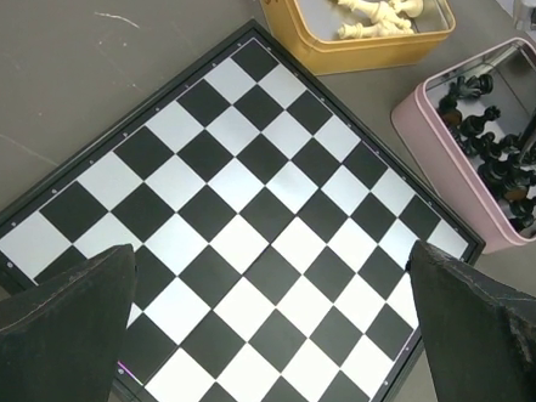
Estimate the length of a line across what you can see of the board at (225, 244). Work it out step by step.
Real span ~ 30.8 cm
Edge pixels: (107, 132), (387, 397)
Span in the image = sqrt((387 - 107)**2 + (397 - 132)**2) = 386 px
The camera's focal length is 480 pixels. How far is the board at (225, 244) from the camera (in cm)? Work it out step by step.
Distance = focal length * real span / span in the image = 480 * 30.8 / 386 = 38.3 cm
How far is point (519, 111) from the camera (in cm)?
55.9
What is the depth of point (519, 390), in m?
0.082
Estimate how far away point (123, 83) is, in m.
0.415
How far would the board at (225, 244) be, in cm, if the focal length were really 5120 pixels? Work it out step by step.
Distance = focal length * real span / span in the image = 5120 * 30.8 / 386 = 408.5 cm
